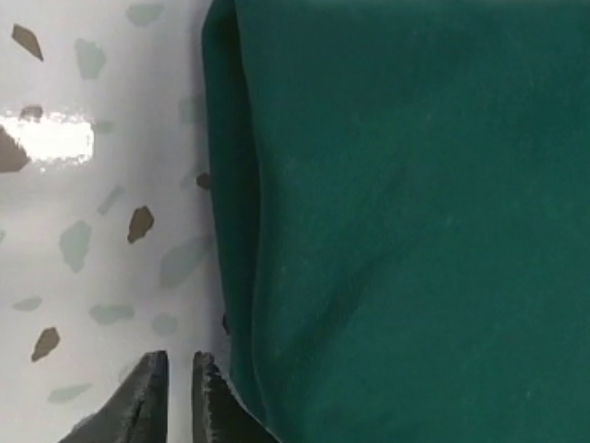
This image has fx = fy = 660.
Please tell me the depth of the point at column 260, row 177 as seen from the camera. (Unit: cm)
Approx. 18.3 centimeters.

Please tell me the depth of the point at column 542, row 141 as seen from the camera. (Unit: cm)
Approx. 22.5 centimeters.

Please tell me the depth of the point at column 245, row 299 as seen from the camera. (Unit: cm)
Approx. 20.5 centimeters.

